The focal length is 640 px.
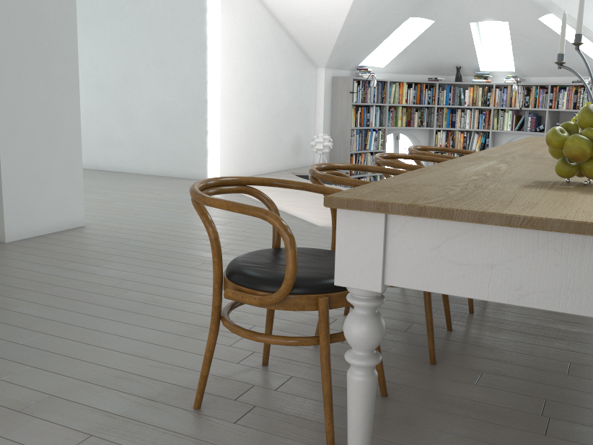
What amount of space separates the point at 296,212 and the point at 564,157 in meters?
4.11

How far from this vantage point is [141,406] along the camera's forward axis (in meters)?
2.12

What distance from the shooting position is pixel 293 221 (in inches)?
211

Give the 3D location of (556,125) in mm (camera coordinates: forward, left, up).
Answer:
(10117, -4174, 1564)

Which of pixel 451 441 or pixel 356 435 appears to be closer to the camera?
pixel 356 435

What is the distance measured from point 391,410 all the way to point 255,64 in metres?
6.63

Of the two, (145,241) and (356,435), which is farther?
(145,241)

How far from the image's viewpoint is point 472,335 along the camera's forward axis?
2.81 m

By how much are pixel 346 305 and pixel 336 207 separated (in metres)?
0.59

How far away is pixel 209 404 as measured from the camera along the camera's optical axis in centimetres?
213

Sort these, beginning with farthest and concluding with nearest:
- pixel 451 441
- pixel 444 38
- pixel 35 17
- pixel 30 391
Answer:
pixel 444 38, pixel 35 17, pixel 30 391, pixel 451 441

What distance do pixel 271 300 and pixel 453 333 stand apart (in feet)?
4.22

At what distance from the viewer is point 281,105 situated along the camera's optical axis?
8859mm

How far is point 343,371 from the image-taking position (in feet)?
7.91

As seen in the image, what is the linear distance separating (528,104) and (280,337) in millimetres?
9458

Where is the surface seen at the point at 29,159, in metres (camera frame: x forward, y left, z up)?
(4.45, 1.82, 0.43)

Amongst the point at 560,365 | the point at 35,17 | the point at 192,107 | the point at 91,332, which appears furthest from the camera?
the point at 192,107

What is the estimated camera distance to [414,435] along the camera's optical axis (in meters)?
1.95

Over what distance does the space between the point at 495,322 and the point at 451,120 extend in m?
8.43

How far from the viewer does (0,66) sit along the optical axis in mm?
4165

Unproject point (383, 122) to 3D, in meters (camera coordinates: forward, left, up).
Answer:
(10.60, -1.45, 1.67)

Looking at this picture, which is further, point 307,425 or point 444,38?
point 444,38

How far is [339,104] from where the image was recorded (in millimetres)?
9933
